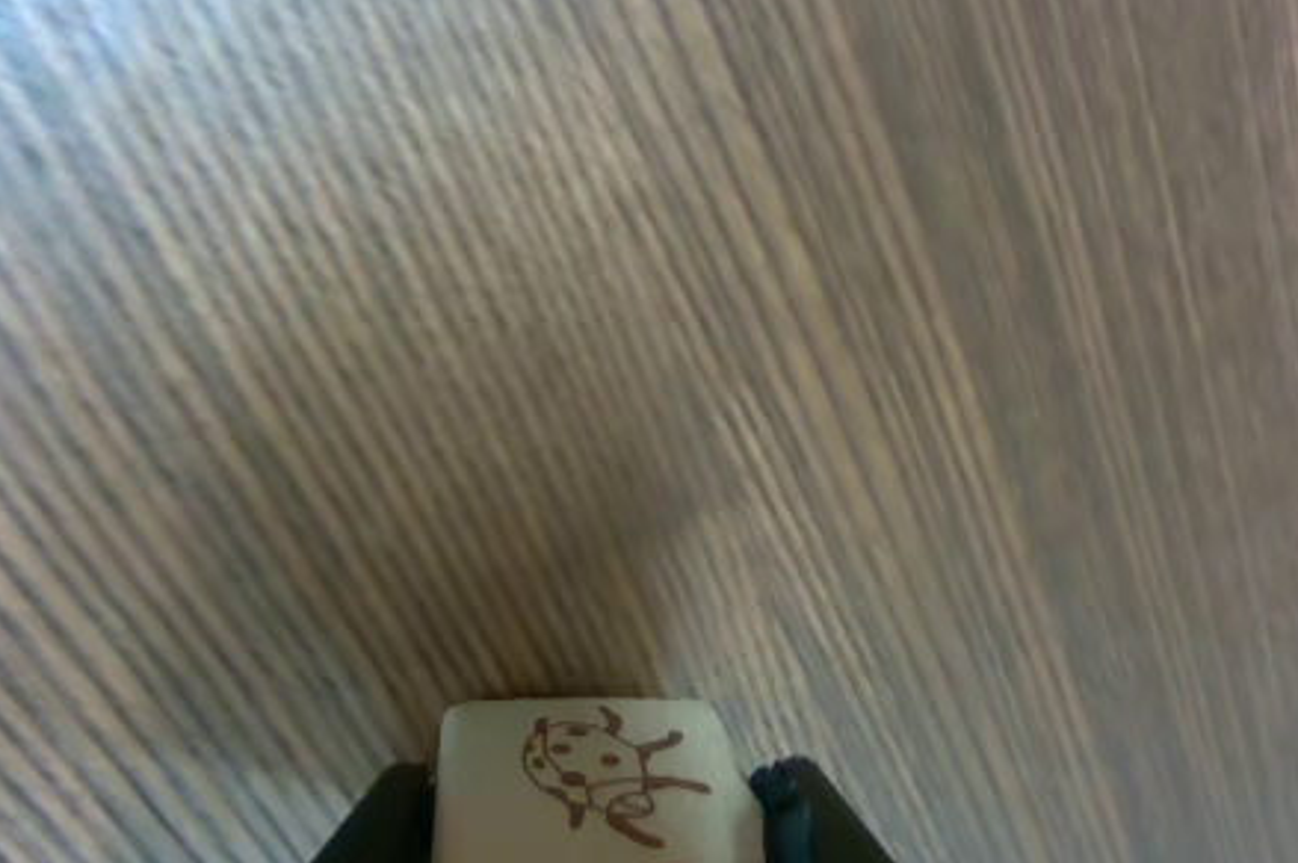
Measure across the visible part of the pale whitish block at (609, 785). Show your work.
Actual span ≈ 2.9 cm
Edge pixels: (437, 794), (744, 779)
Apparent span = √((744 − 437)² + (794 − 779)²) = 307 px
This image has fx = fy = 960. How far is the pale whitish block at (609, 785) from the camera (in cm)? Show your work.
Depth = focal length × actual span ÷ apparent span = 960 × 2.9 ÷ 307 = 9.1 cm
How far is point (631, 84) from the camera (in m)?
0.093
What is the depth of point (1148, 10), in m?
0.112
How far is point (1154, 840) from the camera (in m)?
0.153
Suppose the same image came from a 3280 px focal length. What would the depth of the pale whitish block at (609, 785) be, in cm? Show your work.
Depth = focal length × actual span ÷ apparent span = 3280 × 2.9 ÷ 307 = 31.0 cm
